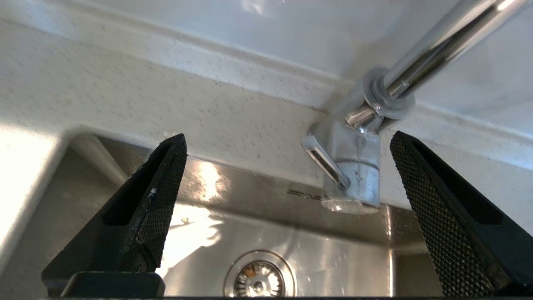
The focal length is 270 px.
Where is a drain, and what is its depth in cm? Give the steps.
Position in the image: (260, 274)
Edge pixels: (227, 273), (291, 273)
Span in the image = 291 - 227 = 64 px
True span ~ 10.6 cm
Depth = focal length * true span / span in the image = 270 * 10.6 / 64 = 44.7 cm
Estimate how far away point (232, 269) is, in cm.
43.6
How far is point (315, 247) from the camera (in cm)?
47.9
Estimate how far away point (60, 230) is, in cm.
29.2
